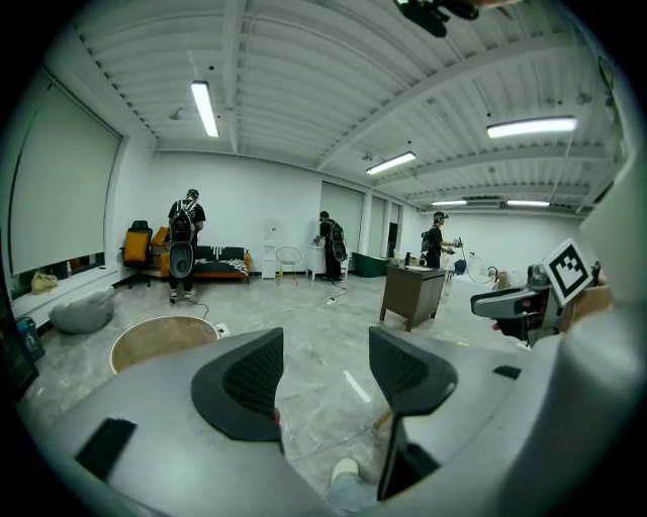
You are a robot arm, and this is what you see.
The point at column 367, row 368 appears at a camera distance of 3.5 ft.
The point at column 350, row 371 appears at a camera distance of 3.4 ft.
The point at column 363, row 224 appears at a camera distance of 15.4 ft.
